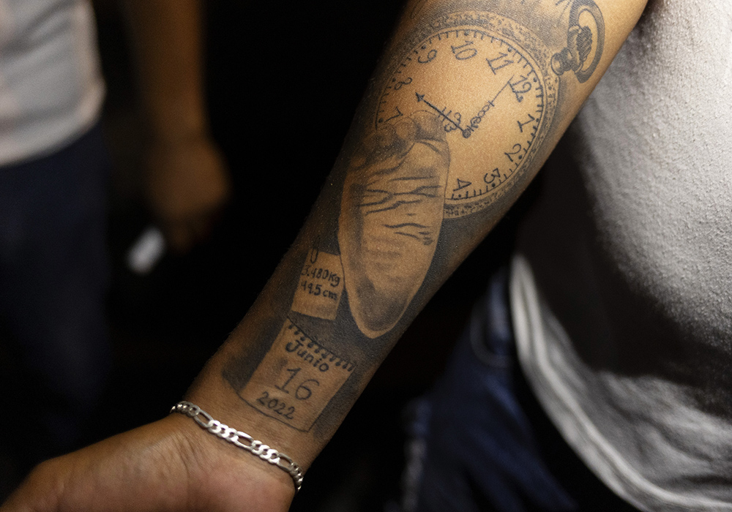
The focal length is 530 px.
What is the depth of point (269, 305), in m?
0.235
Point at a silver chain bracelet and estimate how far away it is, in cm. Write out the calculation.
Pixel: (236, 440)
Edge pixels: (176, 404), (301, 475)
Span in the image = √((301 - 176)² + (475 - 404)²) = 144 px
Real span ≈ 6.3 cm
Distance from the camera = focal length · real span / span in the image = 530 · 6.3 / 144 = 23.2 cm
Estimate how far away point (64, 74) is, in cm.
30.9
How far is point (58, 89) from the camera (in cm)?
30.7
